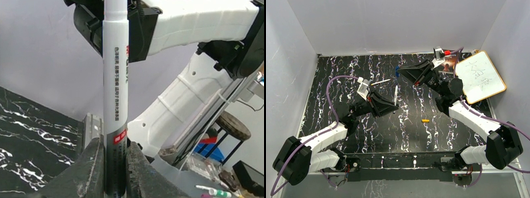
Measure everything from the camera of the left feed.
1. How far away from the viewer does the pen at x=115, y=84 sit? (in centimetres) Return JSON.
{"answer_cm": 11.5}
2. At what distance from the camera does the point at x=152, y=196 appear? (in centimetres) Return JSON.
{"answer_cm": 7.7}
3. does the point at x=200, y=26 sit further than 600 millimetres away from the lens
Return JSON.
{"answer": false}
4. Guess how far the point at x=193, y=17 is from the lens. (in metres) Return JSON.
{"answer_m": 0.346}
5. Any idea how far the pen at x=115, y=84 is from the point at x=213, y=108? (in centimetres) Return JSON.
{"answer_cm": 73.6}
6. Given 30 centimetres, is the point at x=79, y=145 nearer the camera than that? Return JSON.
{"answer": false}
